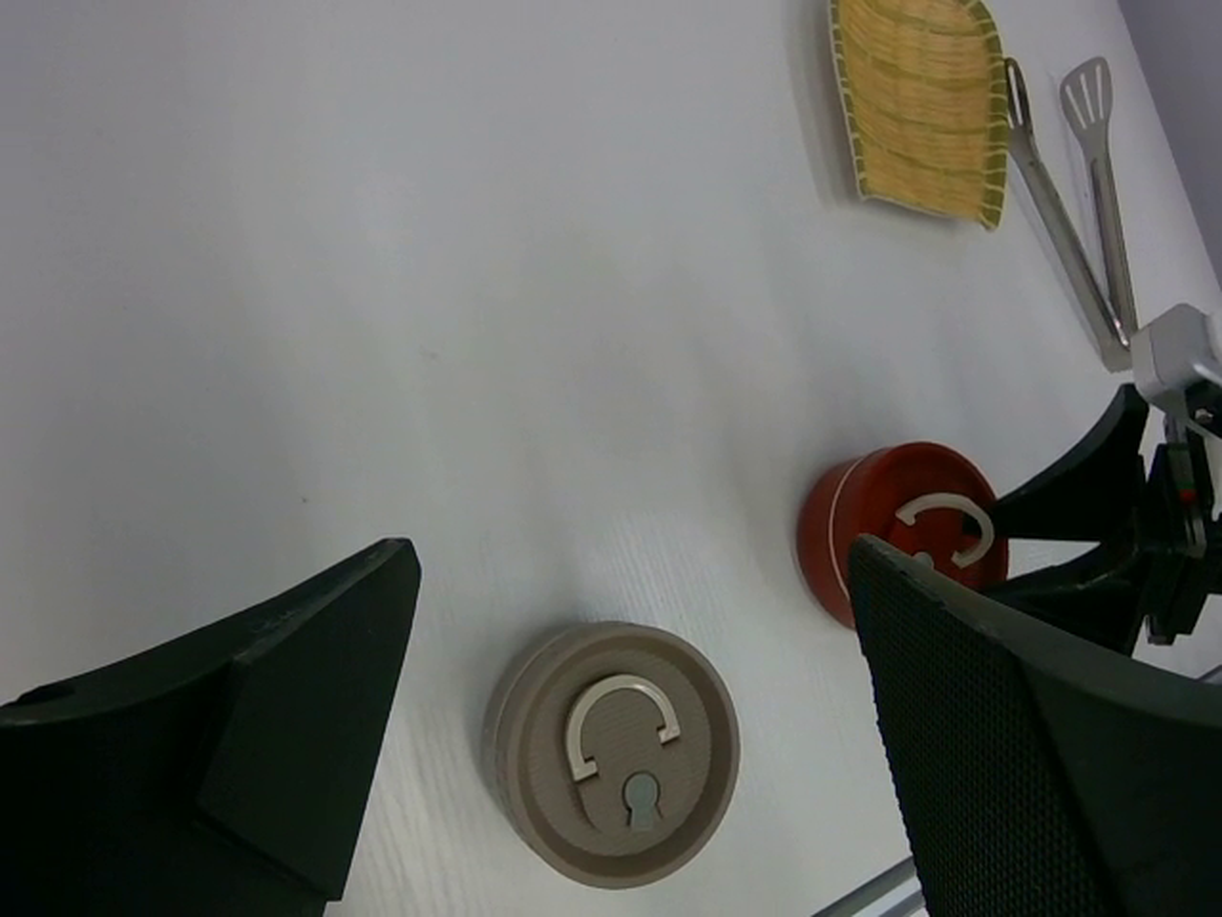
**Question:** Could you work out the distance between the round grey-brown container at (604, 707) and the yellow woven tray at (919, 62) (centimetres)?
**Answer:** 54.9 cm

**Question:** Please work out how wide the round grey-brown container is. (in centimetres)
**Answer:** 11.5 cm

